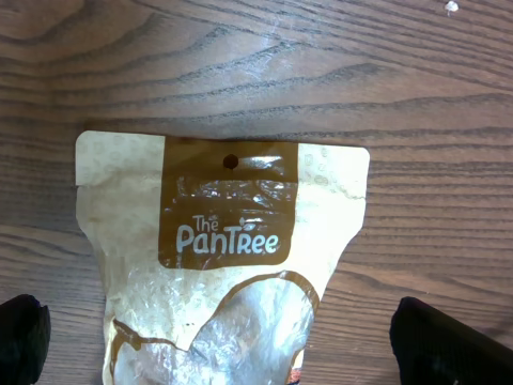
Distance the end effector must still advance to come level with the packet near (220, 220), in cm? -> 8 centimetres.
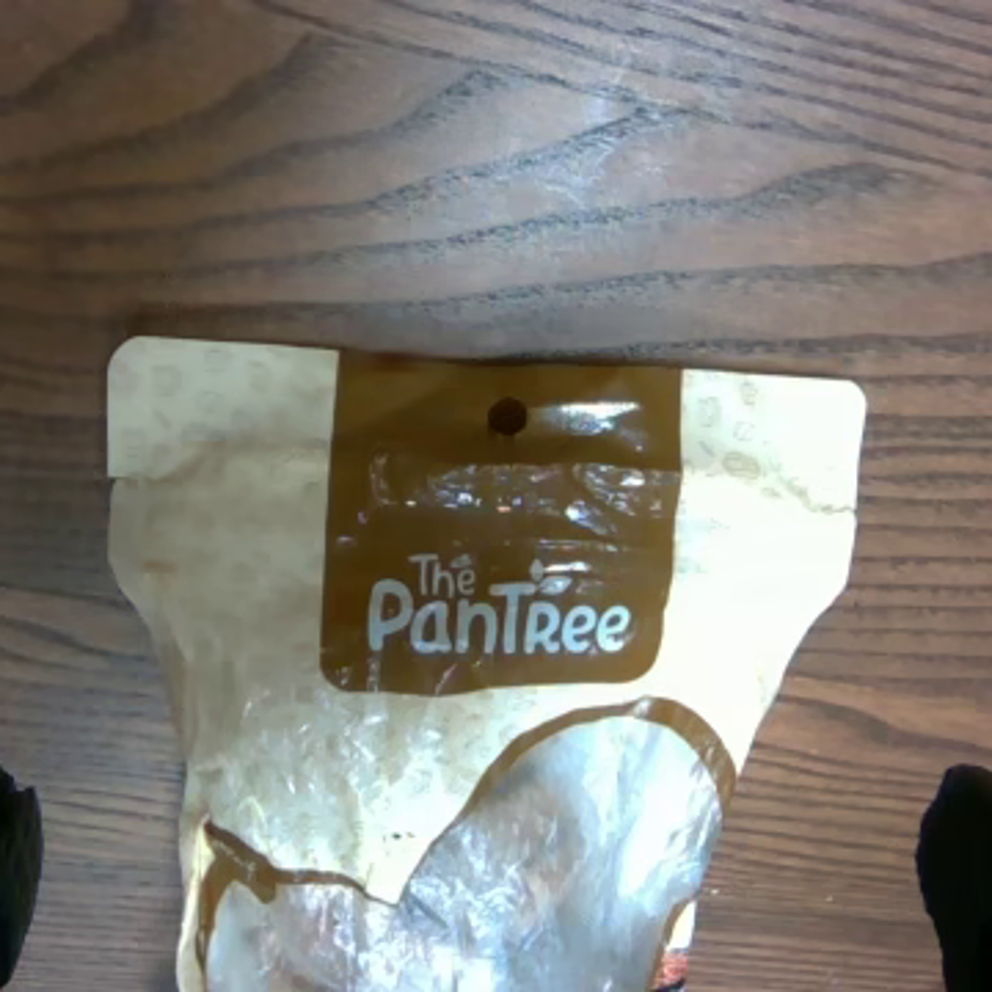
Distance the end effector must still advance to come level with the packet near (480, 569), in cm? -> 8 centimetres.
